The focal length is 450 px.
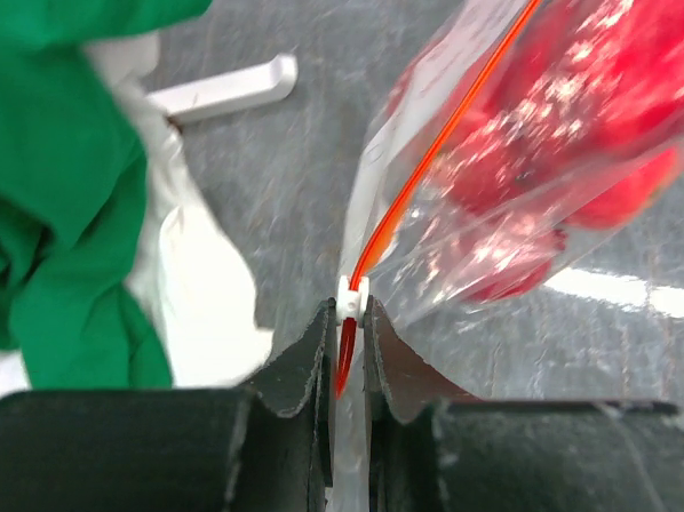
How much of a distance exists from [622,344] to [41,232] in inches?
16.42

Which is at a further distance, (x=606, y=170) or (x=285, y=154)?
(x=285, y=154)

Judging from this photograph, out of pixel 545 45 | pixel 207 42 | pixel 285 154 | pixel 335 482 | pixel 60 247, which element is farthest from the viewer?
pixel 207 42

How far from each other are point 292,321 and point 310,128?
17.5cm

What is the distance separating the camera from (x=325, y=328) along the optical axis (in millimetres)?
118

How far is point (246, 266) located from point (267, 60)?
0.21 metres

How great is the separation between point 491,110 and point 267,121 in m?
0.29

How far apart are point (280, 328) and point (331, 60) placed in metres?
0.26

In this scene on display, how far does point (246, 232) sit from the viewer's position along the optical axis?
1.300ft

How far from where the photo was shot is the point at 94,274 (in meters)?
0.34

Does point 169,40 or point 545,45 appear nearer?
point 545,45

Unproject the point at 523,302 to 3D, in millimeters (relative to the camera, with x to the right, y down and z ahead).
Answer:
(139, 36, 339)

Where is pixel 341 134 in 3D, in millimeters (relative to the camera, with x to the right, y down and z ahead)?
(0, -109, 403)

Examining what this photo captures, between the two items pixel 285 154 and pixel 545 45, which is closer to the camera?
pixel 545 45

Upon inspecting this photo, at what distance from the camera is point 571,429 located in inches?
1.25

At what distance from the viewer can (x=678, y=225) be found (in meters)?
0.33

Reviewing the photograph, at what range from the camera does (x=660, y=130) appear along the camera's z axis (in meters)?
0.16

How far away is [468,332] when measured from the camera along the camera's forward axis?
34.2 centimetres

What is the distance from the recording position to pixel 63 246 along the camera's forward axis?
0.978 ft

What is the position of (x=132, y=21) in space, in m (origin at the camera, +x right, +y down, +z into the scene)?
(-0.086, -0.096, 0.184)

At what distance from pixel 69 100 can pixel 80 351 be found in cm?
20.3

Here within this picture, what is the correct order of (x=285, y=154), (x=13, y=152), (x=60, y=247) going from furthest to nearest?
(x=285, y=154)
(x=60, y=247)
(x=13, y=152)

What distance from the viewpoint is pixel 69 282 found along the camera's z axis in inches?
13.06
